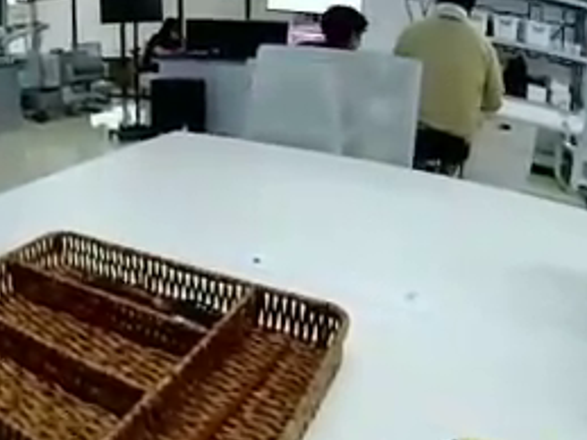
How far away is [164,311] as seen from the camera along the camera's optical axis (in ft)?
1.53

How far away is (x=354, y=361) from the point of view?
451 millimetres

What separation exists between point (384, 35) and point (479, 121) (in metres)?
2.74

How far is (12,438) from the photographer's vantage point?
25.0cm

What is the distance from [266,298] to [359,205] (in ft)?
1.57

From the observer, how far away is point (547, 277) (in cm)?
68.9

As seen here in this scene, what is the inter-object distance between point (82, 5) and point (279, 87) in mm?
5028

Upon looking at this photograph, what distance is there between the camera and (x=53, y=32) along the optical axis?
16.831 feet

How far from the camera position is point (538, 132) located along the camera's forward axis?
9.227ft

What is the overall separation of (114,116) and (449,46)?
3585 millimetres

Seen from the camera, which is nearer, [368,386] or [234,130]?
[368,386]

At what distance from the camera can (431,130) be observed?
7.523ft

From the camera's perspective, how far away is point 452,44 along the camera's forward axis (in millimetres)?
2163

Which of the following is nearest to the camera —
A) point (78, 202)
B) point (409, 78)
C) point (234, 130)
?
point (78, 202)

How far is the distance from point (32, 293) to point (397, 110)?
98.8 cm

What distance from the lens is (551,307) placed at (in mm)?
597

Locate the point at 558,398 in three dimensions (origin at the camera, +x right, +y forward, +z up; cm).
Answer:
(28.5, 41.6, -16.9)

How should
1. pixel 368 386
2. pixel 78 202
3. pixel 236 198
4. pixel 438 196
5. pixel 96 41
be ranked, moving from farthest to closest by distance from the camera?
1. pixel 96 41
2. pixel 438 196
3. pixel 236 198
4. pixel 78 202
5. pixel 368 386

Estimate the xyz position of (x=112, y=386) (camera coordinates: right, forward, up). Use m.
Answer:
(-0.130, 0.321, -0.124)

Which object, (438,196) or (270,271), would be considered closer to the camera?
(270,271)

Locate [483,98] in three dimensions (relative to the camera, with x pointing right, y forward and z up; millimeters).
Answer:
(1015, 2313, 618)

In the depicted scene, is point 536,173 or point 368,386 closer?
point 368,386

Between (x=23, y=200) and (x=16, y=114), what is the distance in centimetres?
461.3
